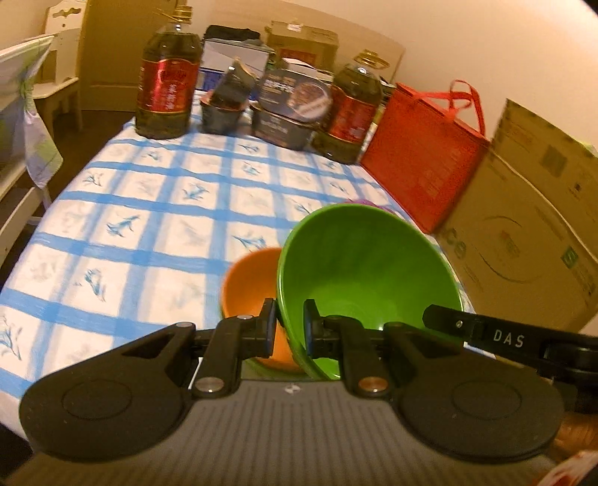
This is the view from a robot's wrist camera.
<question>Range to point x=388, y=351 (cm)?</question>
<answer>8.8 centimetres</answer>
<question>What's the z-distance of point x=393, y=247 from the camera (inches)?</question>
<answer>8.6 inches</answer>
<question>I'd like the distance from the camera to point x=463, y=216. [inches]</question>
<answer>22.2 inches</answer>
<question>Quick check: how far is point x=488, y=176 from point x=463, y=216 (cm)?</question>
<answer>11.6 centimetres</answer>
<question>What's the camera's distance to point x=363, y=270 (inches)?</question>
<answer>9.0 inches</answer>
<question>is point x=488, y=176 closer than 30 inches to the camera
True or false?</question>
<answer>true</answer>
